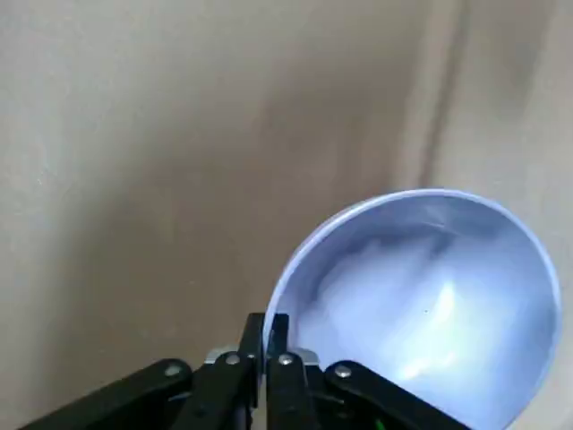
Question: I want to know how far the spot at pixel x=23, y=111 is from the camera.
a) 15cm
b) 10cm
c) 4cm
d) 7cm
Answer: a)

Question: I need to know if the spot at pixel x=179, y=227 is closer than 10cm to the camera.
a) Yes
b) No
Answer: b)

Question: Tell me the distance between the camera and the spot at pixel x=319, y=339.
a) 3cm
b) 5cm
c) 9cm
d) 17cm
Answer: d)

